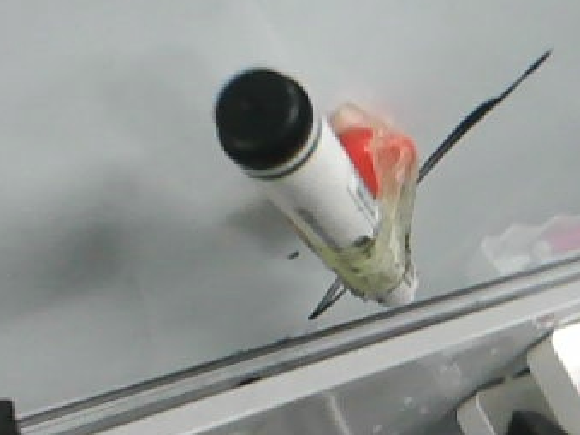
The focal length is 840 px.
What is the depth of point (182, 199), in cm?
17.7
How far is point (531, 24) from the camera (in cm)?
18.0
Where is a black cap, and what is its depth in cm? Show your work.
Pixel: (264, 110)
Opposite edges: (227, 153), (297, 83)
Apparent span = √((297 − 227)² + (153 − 83)²) = 99 px
Real span ≈ 1.4 cm
Depth = focal length × real span ÷ apparent span = 840 × 1.4 ÷ 99 = 11.9 cm
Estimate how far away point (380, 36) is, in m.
0.159
